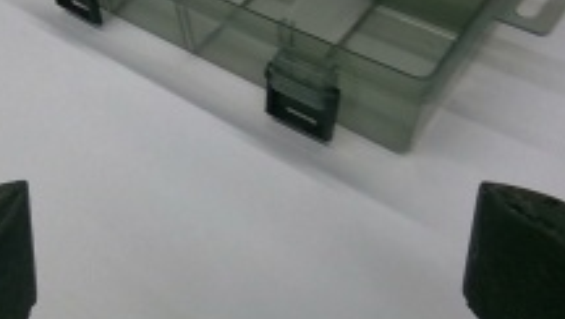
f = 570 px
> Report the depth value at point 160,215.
roughly 195 mm
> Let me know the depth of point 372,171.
roughly 204 mm
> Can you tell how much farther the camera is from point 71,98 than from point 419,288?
roughly 47 mm
